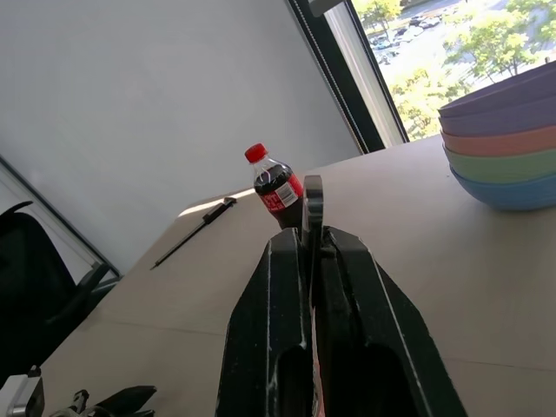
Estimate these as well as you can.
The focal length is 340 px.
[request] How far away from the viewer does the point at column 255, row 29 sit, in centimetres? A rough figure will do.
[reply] 82 cm.
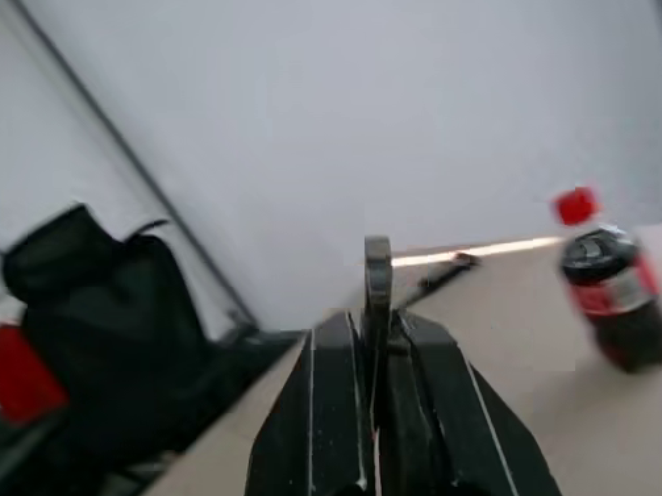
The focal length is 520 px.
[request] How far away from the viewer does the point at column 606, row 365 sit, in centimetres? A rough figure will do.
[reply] 44 cm.
